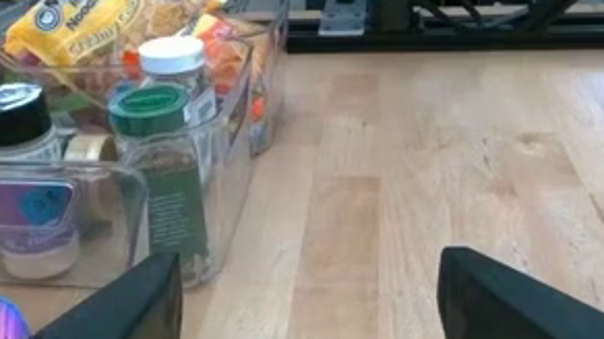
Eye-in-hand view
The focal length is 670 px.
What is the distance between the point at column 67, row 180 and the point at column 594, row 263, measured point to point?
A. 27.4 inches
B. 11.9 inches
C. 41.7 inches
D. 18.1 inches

B.

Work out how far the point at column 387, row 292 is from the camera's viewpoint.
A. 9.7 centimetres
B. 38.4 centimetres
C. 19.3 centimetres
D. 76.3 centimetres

B.

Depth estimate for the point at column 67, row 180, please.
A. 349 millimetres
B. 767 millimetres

A.

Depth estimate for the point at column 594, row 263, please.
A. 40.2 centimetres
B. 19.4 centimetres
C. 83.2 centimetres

A.

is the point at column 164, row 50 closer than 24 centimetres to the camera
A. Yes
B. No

B.

